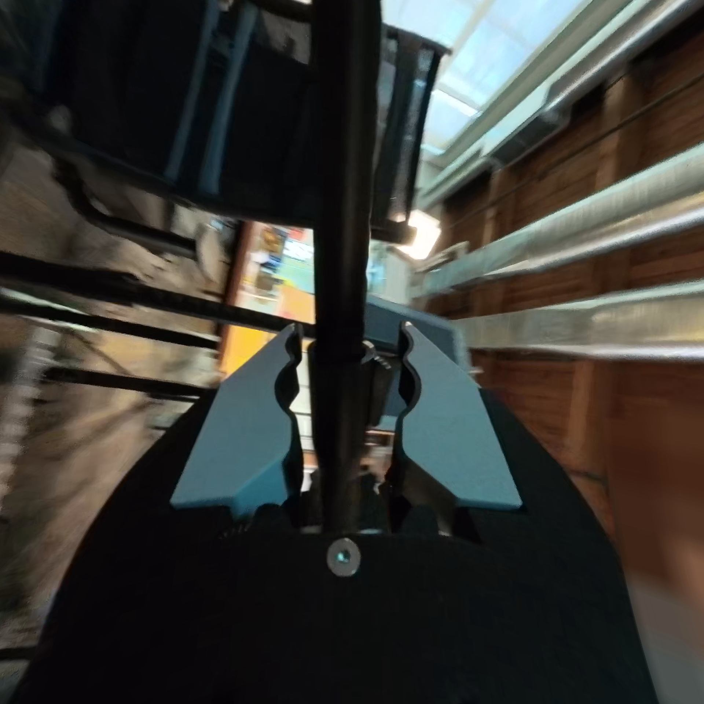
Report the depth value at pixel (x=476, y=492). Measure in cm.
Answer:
About 6.4 centimetres from the camera.
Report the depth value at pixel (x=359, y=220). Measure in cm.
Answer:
About 10.7 centimetres from the camera.
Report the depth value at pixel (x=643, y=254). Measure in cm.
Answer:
About 230.7 centimetres from the camera.
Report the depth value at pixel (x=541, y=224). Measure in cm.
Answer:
About 239.0 centimetres from the camera.
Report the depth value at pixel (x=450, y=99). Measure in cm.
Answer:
About 353.5 centimetres from the camera.
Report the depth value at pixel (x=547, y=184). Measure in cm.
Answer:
About 323.8 centimetres from the camera.
